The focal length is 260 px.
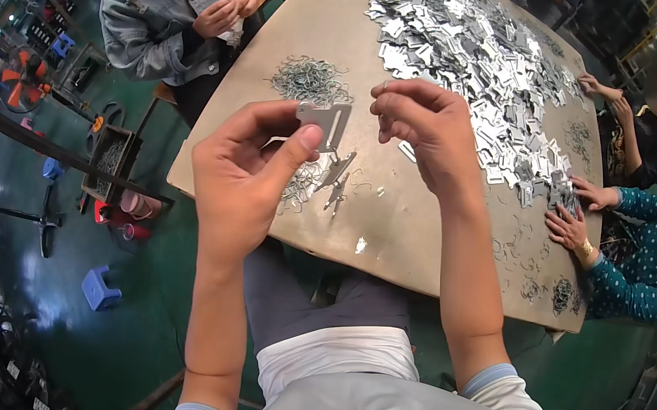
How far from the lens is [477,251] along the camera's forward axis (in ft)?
0.79

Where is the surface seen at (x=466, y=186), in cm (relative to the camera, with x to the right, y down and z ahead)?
(12.4, -1.6, 21.0)

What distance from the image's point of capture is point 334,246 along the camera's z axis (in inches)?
18.60

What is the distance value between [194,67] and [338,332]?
28.38 inches

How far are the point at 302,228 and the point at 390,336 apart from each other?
28.3 centimetres

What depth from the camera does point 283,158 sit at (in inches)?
7.12

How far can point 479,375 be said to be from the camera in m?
0.22

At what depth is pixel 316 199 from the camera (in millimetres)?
484

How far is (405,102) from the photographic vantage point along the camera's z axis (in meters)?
0.20

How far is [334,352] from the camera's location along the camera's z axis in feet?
1.34

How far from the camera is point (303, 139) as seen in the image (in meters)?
0.18

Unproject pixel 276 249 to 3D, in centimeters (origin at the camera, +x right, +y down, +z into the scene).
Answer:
(-14.7, 12.4, 71.2)

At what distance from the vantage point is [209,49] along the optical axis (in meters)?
0.54

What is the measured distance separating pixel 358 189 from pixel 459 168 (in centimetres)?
29.3

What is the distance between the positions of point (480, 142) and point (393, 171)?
22.6 centimetres

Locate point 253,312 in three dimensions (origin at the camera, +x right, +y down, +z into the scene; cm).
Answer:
(-16.7, 24.1, 52.8)
